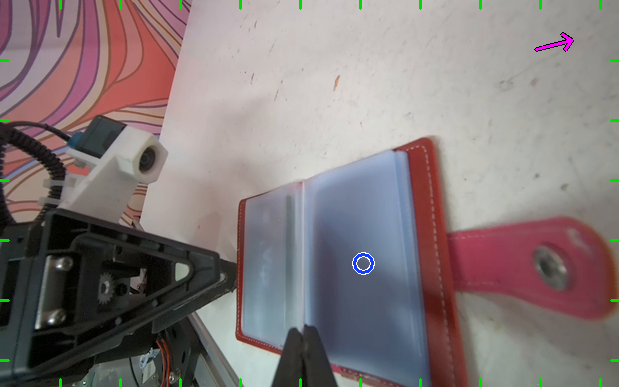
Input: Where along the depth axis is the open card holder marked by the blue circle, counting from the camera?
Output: ~12.6 cm.
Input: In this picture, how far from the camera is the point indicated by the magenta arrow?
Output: ~9.4 cm.
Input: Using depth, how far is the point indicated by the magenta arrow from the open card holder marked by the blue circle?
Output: ~11.1 cm.
